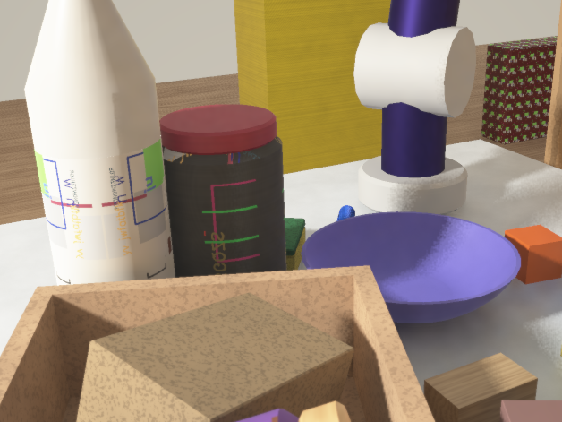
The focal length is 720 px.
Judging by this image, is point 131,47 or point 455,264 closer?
point 131,47

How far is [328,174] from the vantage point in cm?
83.1

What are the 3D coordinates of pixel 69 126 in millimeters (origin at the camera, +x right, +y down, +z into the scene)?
(-118, -47, 402)

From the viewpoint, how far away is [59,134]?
1.331 feet

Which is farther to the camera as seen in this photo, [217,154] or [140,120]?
[217,154]

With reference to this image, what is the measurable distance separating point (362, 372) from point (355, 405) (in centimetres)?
2.6

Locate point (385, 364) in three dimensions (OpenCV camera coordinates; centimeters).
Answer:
(5.0, 7.3, 34.3)

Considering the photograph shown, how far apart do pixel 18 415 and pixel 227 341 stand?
0.109 metres

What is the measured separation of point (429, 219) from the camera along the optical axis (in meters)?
0.606

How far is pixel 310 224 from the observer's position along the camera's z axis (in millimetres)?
695

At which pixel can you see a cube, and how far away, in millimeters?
(538,253), 559 millimeters

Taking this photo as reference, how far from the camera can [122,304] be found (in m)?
0.424

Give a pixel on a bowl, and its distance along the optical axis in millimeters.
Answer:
(420, 261), 594 millimeters

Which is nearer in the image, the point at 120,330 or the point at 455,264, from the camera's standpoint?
the point at 120,330

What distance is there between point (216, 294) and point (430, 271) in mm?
225

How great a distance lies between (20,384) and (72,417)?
0.274ft

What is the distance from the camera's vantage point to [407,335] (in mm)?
503

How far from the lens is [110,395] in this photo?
303mm

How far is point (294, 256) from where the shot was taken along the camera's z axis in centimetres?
58.3

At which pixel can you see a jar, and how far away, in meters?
(225,190), 0.466 meters
